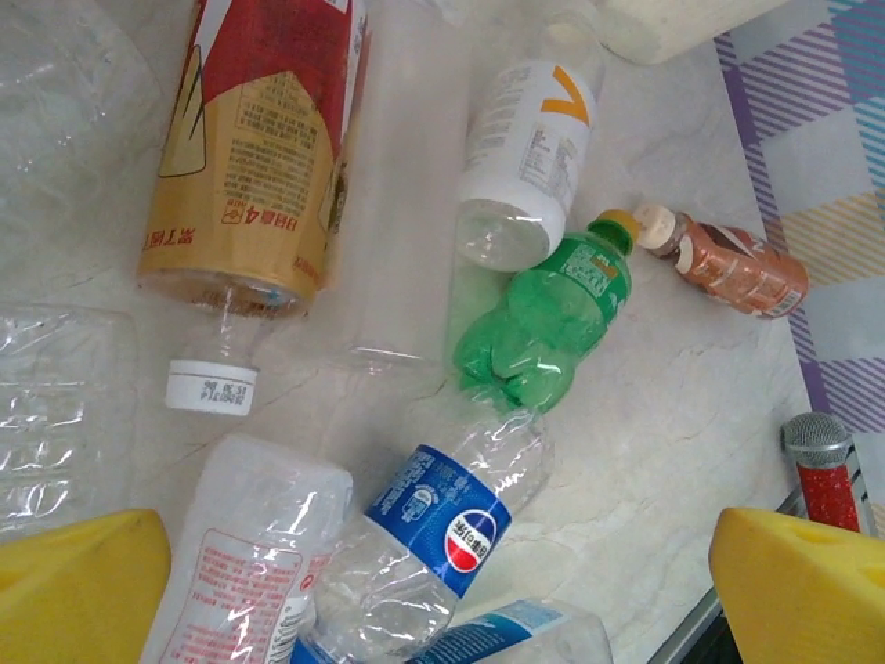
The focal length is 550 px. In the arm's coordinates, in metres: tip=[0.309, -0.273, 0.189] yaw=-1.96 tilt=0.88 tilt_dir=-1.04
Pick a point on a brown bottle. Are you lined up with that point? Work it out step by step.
Brown bottle: pixel (726, 263)
Spot straight below the gripper: (241, 495)
Gap right in the image: about 0.353 m
Gap up in the image: about 0.149 m
Image right, in the arm's axes = (cos(yaw), sin(yaw)) = (cos(-1.96), sin(-1.96)) = (-0.379, -0.925)
Image up, in the arm's axes = (-sin(yaw), cos(yaw)) = (0.925, -0.379)
Move = gap right * image right + gap up * image up = 0.353 * (-0.379, -0.925) + 0.149 * (0.925, -0.379) = (0.004, -0.383) m
Goal = tip + move = (0.309, -0.273) + (0.004, -0.383) = (0.313, -0.656) m
Length of the move = sqrt(0.004^2 + (-0.383)^2) = 0.383 m
Lined up (within 0.02 m)? 0.383 >= 0.02, so no
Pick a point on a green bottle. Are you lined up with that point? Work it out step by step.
Green bottle: pixel (546, 311)
Spot straight below the gripper: (241, 495)
Gap right in the image: about 0.152 m
Gap up in the image: about 0.084 m
Image right, in the arm's axes = (cos(yaw), sin(yaw)) = (cos(-1.96), sin(-1.96)) = (-0.379, -0.925)
Image up, in the arm's axes = (-sin(yaw), cos(yaw)) = (0.925, -0.379)
Move = gap right * image right + gap up * image up = 0.152 * (-0.379, -0.925) + 0.084 * (0.925, -0.379) = (0.020, -0.172) m
Goal = tip + move = (0.309, -0.273) + (0.020, -0.172) = (0.329, -0.445) m
Length of the move = sqrt(0.020^2 + (-0.172)^2) = 0.173 m
Lined up (within 0.02 m)? 0.173 >= 0.02, so no
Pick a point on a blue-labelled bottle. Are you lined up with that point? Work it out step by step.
Blue-labelled bottle: pixel (443, 519)
Spot straight below the gripper: (241, 495)
Gap right in the image: about 0.084 m
Gap up in the image: about -0.014 m
Image right, in the arm's axes = (cos(yaw), sin(yaw)) = (cos(-1.96), sin(-1.96)) = (-0.379, -0.925)
Image up, in the arm's axes = (-sin(yaw), cos(yaw)) = (0.925, -0.379)
Move = gap right * image right + gap up * image up = 0.084 * (-0.379, -0.925) + (-0.014) * (0.925, -0.379) = (-0.045, -0.072) m
Goal = tip + move = (0.309, -0.273) + (-0.045, -0.072) = (0.264, -0.345) m
Length of the move = sqrt((-0.045)^2 + (-0.072)^2) = 0.085 m
Lined up (within 0.02 m)? 0.085 >= 0.02, so no
